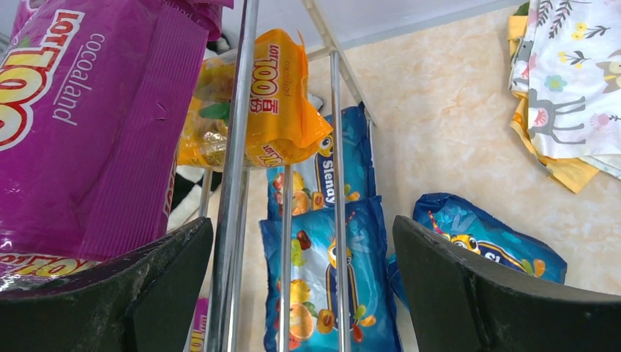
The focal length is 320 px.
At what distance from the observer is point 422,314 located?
11.1cm

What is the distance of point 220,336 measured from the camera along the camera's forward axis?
0.131 meters

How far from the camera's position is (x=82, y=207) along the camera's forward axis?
111 mm

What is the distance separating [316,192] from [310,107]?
19.0 centimetres

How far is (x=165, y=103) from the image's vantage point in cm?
14.4

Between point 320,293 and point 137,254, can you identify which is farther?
point 320,293

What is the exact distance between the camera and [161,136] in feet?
0.459

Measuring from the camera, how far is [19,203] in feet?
0.326

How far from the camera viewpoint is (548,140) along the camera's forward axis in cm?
39.8

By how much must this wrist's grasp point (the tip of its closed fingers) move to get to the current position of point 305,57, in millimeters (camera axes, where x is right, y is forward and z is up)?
(-1, 173, 143)

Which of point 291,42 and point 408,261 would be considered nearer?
point 408,261

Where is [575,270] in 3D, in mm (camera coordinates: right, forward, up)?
(306, 360, -106)

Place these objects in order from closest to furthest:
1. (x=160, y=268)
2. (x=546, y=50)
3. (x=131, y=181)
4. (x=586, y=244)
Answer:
(x=160, y=268) < (x=131, y=181) < (x=586, y=244) < (x=546, y=50)

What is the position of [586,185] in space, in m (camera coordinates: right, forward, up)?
(0.339, 0.385, -0.009)

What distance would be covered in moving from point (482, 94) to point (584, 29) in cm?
14.3

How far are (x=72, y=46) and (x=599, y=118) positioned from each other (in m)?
0.522

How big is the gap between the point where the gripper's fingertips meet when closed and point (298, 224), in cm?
30.7

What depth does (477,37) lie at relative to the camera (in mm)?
518

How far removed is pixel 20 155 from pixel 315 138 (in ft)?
0.706

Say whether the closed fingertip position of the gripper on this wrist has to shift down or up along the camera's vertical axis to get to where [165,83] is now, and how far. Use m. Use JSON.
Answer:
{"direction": "up", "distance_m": 0.064}

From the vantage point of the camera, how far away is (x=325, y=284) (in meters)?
0.406

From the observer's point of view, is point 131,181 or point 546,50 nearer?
point 131,181

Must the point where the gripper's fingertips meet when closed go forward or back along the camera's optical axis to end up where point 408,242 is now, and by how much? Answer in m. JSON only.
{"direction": "back", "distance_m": 0.022}

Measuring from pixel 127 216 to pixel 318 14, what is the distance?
0.291 meters

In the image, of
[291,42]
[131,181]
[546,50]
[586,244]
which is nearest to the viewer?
[131,181]

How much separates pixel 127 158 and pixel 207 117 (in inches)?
7.80

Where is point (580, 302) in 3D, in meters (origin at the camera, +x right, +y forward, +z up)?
(0.041, 0.048, -0.019)
